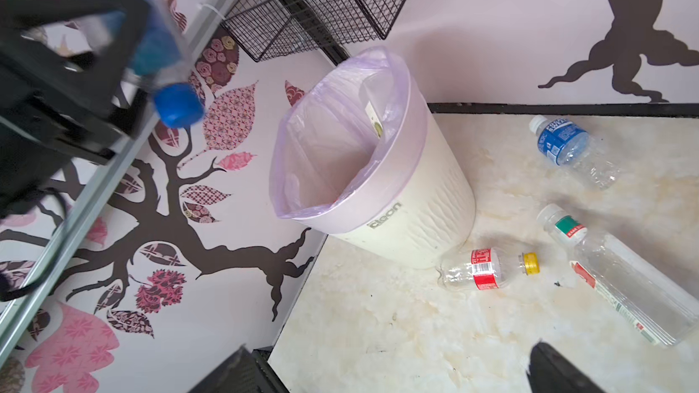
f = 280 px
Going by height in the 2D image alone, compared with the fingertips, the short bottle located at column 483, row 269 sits higher.
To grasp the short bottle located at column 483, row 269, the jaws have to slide right.
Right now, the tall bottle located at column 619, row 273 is 44.1 cm from the gripper tips.
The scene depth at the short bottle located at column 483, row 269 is 44.2 cm.
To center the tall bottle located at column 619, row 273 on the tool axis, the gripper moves 32.3 cm right and 17.7 cm down.
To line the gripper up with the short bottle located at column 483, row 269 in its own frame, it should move 14.8 cm right and 20.4 cm down.
